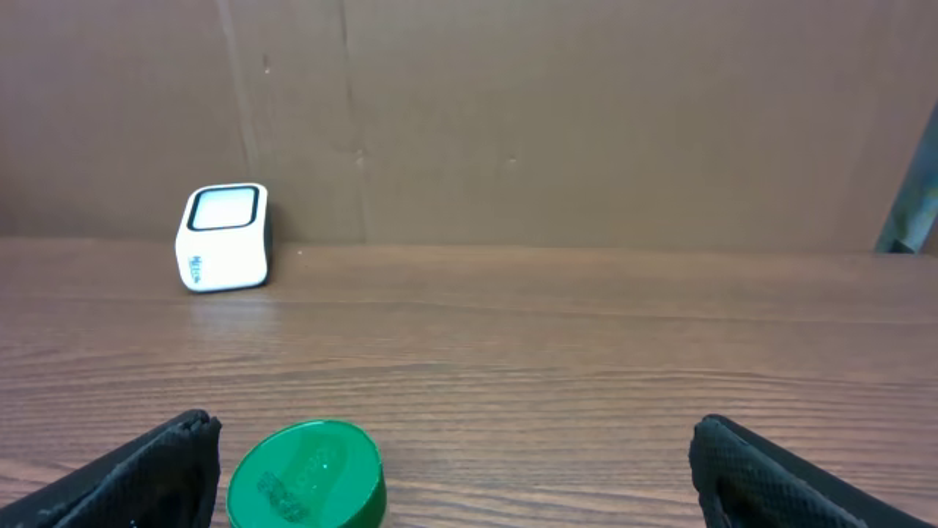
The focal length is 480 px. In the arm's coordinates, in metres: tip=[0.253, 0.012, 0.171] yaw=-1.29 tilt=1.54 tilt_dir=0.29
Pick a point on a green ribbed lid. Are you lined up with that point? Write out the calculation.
Green ribbed lid: at (308, 481)
Spot straight below the gripper: below the image
Offset right in the image ≈ -0.069 m
Offset up in the image ≈ 0.071 m
Image right, in the arm's axes = (cos(yaw), sin(yaw)) = (cos(-1.29), sin(-1.29)) = (0.277, -0.961)
Image up, in the arm's axes = (-sin(yaw), cos(yaw)) = (0.961, 0.277)
Move = offset right * image right + offset up * image up = -0.069 * (0.277, -0.961) + 0.071 * (0.961, 0.277) = (0.049, 0.086) m
Target = tip + move = (0.253, 0.012) + (0.049, 0.086) = (0.302, 0.098) m
Length of the move = sqrt(0.049^2 + 0.086^2) = 0.099 m
Lined up (within 0.02 m)? 0.099 >= 0.02, so no
